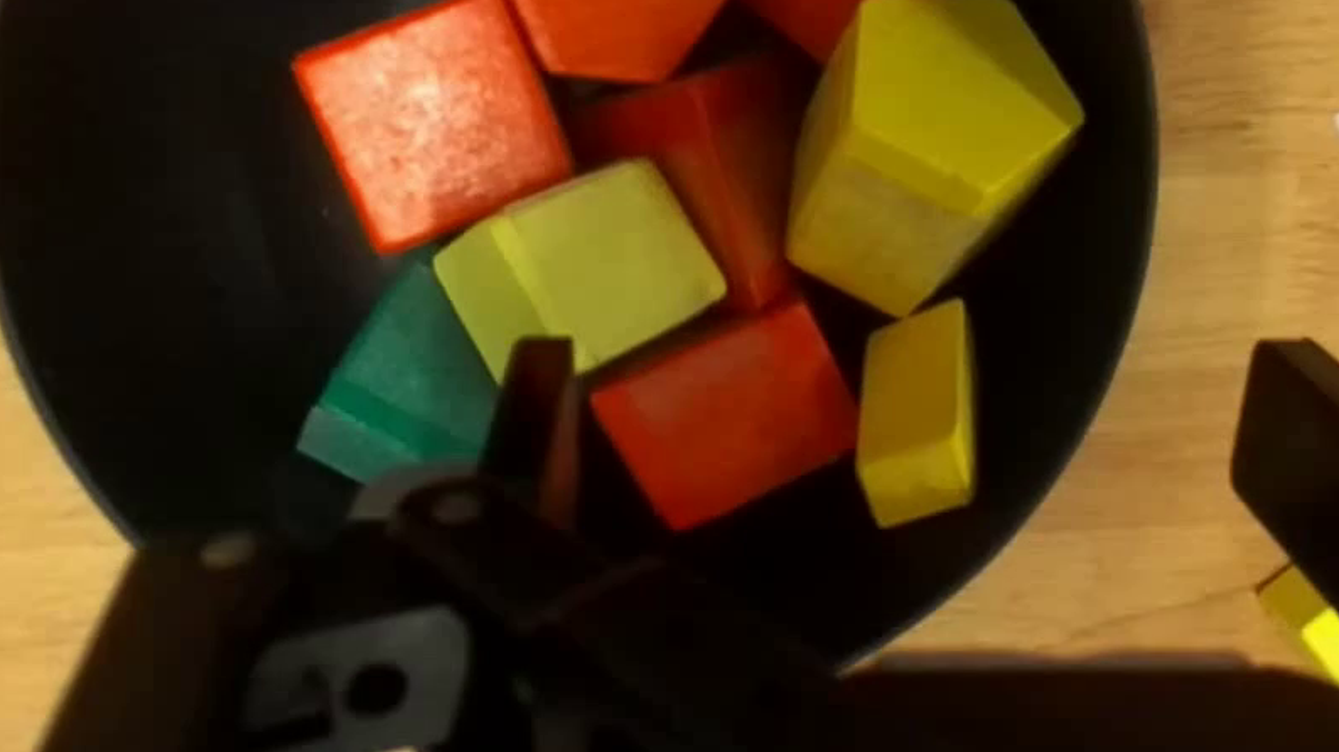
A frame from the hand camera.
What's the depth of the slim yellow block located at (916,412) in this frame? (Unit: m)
0.200 m

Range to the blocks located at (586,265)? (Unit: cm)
19.8 cm

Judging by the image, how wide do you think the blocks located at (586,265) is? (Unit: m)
0.029 m

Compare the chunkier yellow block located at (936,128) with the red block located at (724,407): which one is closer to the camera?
the chunkier yellow block

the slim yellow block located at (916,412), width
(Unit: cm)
2.0 cm

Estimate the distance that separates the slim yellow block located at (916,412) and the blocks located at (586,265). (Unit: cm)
5.8 cm

